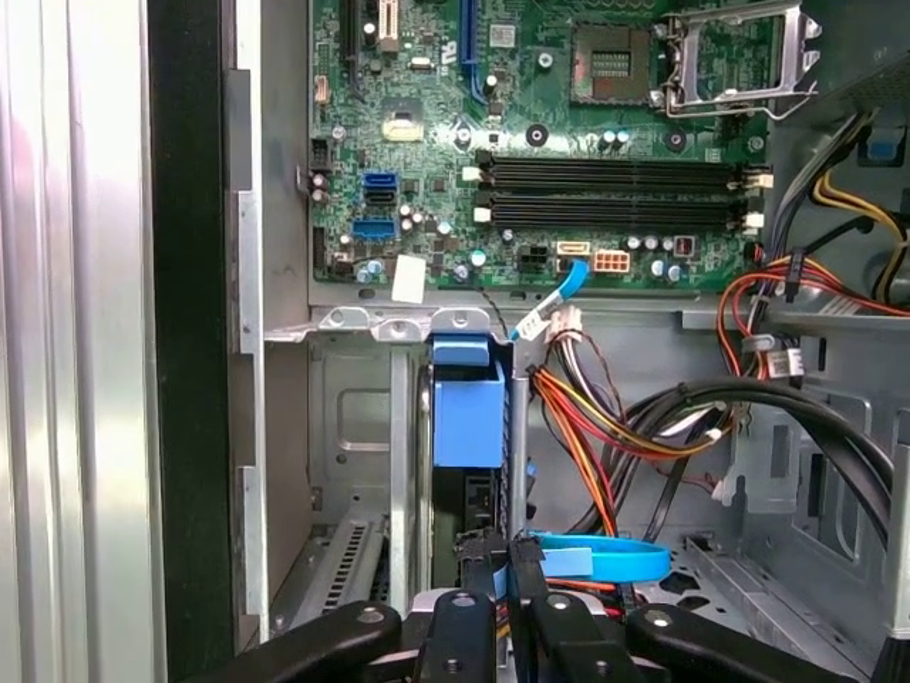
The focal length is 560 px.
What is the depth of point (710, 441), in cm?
26.9
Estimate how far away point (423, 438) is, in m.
0.179
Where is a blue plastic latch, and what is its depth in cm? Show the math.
Pixel: (452, 349)
Opposite edges: (432, 350), (488, 350)
Size in pixels = 488 − 432 = 56 px
Real size ≈ 1.6 cm
Distance = focal length × real size ÷ size in pixels = 560 × 1.6 ÷ 56 = 16.0 cm
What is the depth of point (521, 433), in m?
0.182
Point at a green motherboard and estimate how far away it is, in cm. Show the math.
Pixel: (498, 143)
Opposite edges: (311, 140), (764, 146)
Size in pixels = √((764 − 311)² + (146 − 140)²) = 453 px
Real size ≈ 24.4 cm
Distance = focal length × real size ÷ size in pixels = 560 × 24.4 ÷ 453 = 30.2 cm
